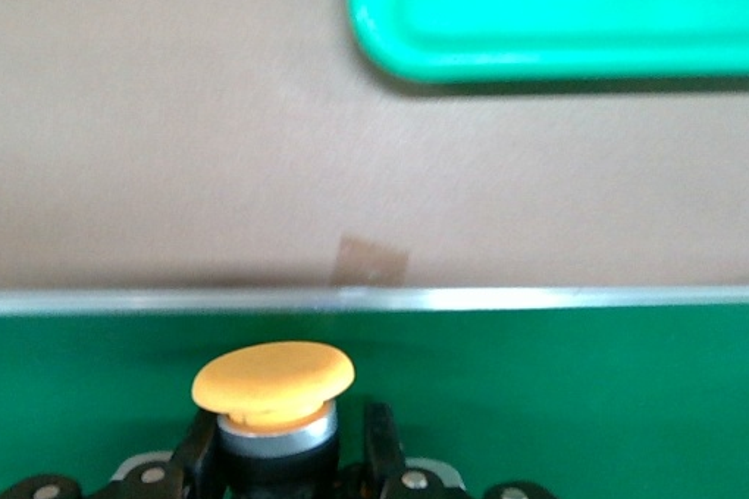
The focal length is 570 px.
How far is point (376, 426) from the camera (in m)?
0.14
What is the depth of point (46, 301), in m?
0.24
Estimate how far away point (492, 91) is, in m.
0.23
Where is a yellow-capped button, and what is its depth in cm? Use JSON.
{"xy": [273, 385], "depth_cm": 13.6}
